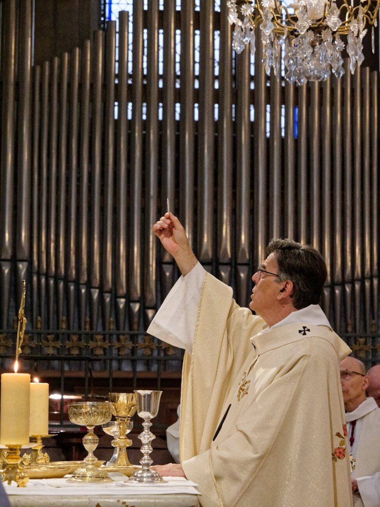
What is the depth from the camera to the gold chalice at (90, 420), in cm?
368.4
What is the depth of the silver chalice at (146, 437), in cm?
374.4
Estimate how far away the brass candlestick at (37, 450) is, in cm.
409.4
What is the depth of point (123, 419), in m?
4.006
